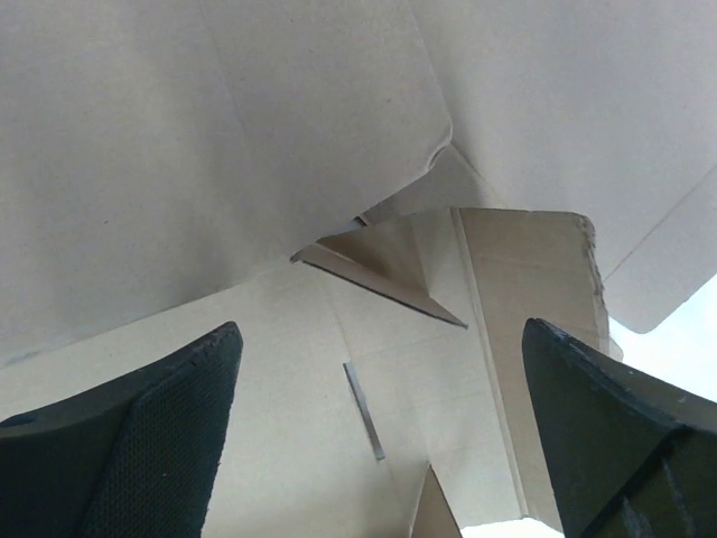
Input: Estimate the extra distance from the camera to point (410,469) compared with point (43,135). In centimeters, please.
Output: 8.3cm
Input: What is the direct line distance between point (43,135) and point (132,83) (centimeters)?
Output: 4.1cm
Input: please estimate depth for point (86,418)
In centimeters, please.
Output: 7.6cm
